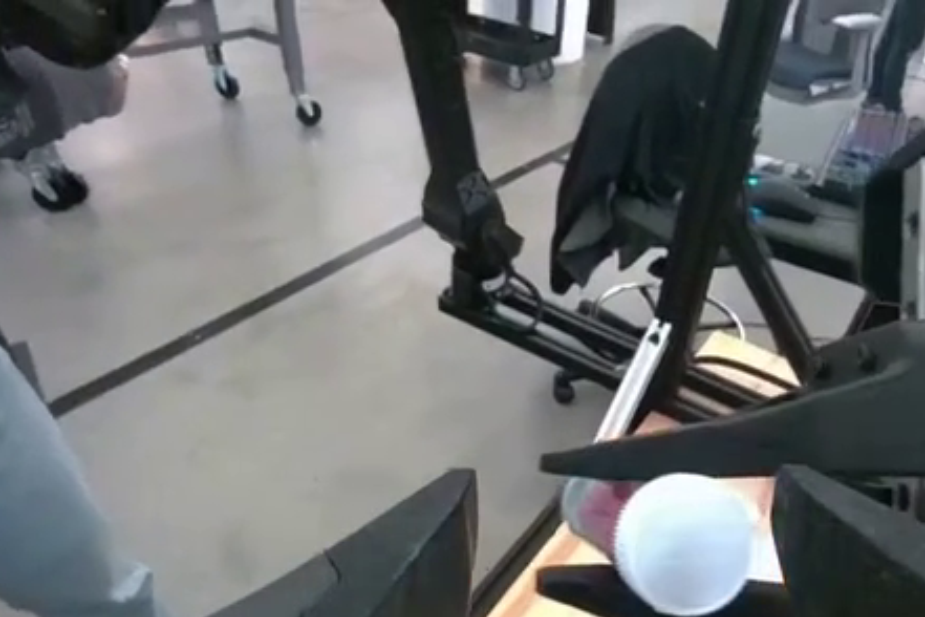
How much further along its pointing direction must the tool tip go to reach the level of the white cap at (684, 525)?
0.017m
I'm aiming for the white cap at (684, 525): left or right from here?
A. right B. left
A
